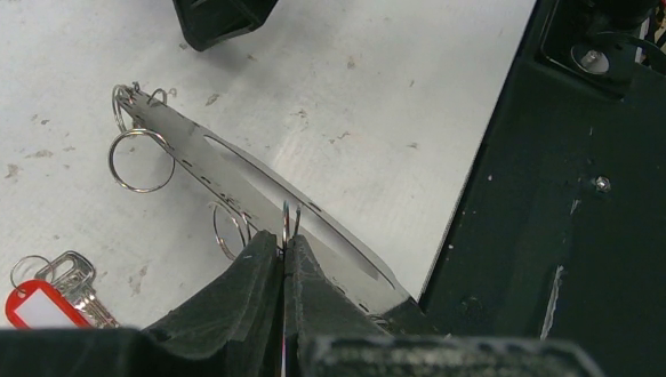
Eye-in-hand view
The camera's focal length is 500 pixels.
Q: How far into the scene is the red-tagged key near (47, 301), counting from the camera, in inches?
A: 8.5
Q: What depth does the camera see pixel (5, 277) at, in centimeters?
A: 21.8
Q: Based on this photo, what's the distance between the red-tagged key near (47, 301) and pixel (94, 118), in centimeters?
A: 10.4
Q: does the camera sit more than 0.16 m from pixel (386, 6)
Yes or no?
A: Yes.
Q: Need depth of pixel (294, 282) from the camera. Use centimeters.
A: 10.1
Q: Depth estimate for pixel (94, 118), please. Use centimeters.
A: 26.7
